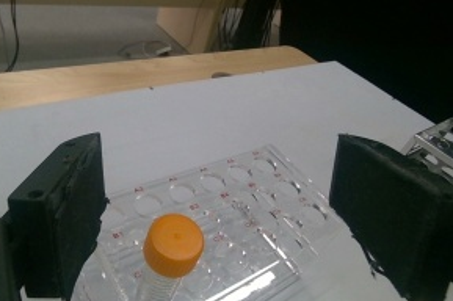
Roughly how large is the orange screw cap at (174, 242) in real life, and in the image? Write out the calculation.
Actual span ≈ 2.3 cm
Opposite edges: (163, 277), (183, 216)
Span in pixels = √((183 − 163)² + (277 − 216)²) = 64 px
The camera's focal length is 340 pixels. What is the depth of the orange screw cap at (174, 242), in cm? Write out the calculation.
Depth = focal length × actual span / span in pixels = 340 × 2.3 / 64 = 12.2 cm
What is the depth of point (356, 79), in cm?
58.9
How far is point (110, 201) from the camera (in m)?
0.191
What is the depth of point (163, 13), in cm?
227.6
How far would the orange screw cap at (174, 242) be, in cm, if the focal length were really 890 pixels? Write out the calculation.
Depth = focal length × actual span / span in pixels = 890 × 2.3 / 64 = 32.0 cm
